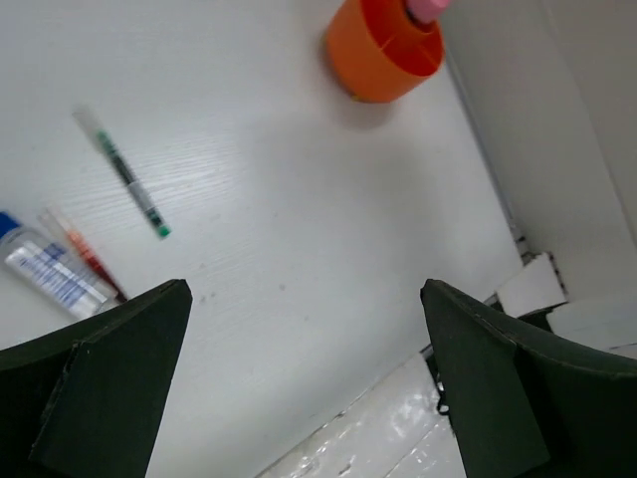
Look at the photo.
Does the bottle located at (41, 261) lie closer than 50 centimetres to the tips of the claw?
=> Yes.
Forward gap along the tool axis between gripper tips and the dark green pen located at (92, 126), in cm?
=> 23.3 centimetres.
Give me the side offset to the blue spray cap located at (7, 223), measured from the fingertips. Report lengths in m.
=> Left by 0.236 metres.
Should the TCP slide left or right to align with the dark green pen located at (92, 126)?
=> Left.
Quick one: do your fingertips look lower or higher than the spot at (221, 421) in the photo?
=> Higher.
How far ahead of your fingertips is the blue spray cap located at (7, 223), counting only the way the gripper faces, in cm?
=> 11.9 centimetres.
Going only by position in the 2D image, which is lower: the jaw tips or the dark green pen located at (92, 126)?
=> The jaw tips.
